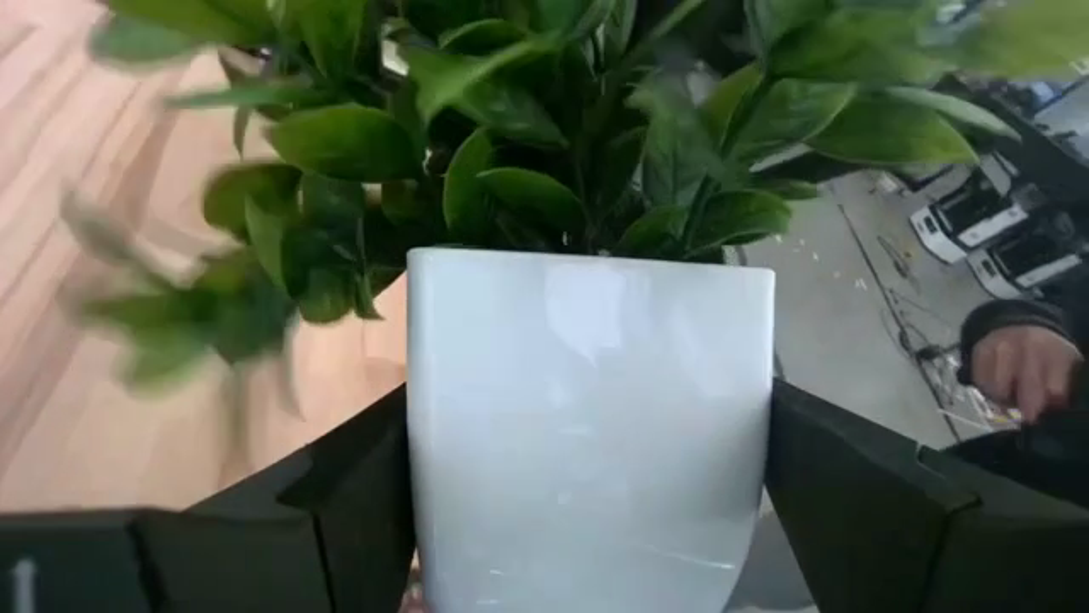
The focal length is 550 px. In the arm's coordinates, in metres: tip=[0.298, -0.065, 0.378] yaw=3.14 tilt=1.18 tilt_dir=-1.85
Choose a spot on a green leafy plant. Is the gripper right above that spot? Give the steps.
Green leafy plant: at (387, 142)
Where the gripper would land: (599, 408)
Error right in the picture ≈ -0.056 m
Error up in the picture ≈ 0.022 m
Picture right, in the arm's axes = (cos(yaw), sin(yaw)) = (cos(3.14), sin(3.14)) = (-1.000, 0.002)
Picture up, in the arm's axes = (-sin(yaw), cos(yaw)) = (-0.002, -1.000)
Move = error right × picture right + error up × picture up = -0.056 × (-1.000, 0.002) + 0.022 × (-0.002, -1.000) = (0.056, -0.022) m
Goal = tip + move = (0.298, -0.065) + (0.056, -0.022) = (0.354, -0.087) m
Distance to move = √(0.056² + (-0.022)²) = 0.060 m
Lined up (within 0.02 m)? 0.060 ≥ 0.02, so no
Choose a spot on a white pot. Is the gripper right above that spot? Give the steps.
White pot: at (591, 358)
Where the gripper would land: (599, 408)
Error right in the picture ≈ -0.020 m
Error up in the picture ≈ -0.011 m (as if seen from straight overhead; perspective puts the point's pixel above the landing spot)
Picture right, in the arm's axes = (cos(yaw), sin(yaw)) = (cos(3.14), sin(3.14)) = (-1.000, 0.002)
Picture up, in the arm's axes = (-sin(yaw), cos(yaw)) = (-0.002, -1.000)
Move = error right × picture right + error up × picture up = -0.020 × (-1.000, 0.002) + (-0.011) × (-0.002, -1.000) = (0.020, 0.011) m
Goal = tip + move = (0.298, -0.065) + (0.020, 0.011) = (0.318, -0.054) m
Distance to move = √(0.020² + 0.011²) = 0.023 m
Lined up (within 0.02 m)? 0.023 ≥ 0.02, so no
